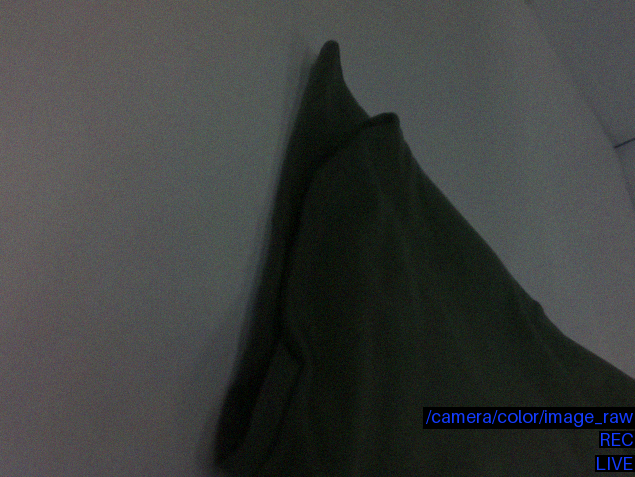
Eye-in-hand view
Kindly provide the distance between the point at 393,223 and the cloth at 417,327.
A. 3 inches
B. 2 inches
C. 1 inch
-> B.
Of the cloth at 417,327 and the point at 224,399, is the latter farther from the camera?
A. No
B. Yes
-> A.
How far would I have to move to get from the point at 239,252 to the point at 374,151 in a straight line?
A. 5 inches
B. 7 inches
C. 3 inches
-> C.
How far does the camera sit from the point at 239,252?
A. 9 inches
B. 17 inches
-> A.
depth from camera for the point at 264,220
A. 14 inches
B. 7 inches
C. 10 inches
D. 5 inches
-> C.
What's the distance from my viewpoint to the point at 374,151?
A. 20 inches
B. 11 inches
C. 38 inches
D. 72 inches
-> B.
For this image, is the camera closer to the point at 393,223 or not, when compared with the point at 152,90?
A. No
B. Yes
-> A.
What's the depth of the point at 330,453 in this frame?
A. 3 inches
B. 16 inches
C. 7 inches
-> C.
